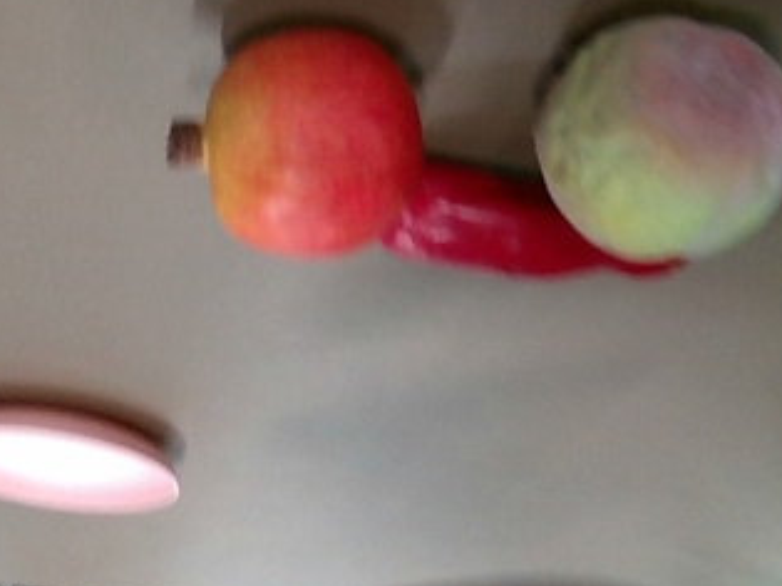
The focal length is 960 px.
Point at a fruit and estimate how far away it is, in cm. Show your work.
Location: (309, 135)
Edge pixels: (224, 227), (393, 58)
Apparent size = √((393 - 224)² + (227 - 58)²) = 239 px
True size ≈ 8.0 cm
Distance from the camera = focal length · true size / apparent size = 960 · 8.0 / 239 = 32.1 cm
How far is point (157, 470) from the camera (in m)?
0.726
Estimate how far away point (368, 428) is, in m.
0.675
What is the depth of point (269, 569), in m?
1.124
